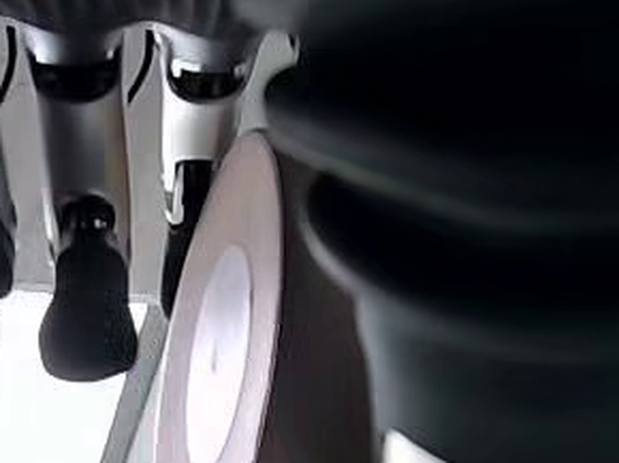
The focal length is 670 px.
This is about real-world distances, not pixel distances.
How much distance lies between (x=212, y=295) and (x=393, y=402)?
48 millimetres

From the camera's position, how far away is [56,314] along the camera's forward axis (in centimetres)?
12.2

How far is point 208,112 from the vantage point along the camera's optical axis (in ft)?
0.452

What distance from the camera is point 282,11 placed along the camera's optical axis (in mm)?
67

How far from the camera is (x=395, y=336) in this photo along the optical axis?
2.60 inches

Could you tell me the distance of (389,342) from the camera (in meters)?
0.067

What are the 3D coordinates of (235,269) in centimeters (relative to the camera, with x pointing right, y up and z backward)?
(-1.1, -0.6, -10.1)

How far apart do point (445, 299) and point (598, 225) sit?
0.041 ft

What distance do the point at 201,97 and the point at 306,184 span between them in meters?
0.055

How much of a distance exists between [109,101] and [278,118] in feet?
0.238

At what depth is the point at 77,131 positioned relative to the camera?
13.0 cm

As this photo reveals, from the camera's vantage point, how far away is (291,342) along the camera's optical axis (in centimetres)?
8.3

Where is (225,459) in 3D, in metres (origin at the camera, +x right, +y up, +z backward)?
(-0.012, -0.032, -0.092)

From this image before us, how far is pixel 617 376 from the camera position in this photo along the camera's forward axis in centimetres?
6.3

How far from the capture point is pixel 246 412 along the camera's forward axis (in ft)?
0.284

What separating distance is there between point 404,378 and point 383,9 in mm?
33

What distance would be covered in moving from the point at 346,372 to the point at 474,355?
2.4 cm

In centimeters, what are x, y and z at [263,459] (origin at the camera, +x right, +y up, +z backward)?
(-0.6, -2.9, -8.3)
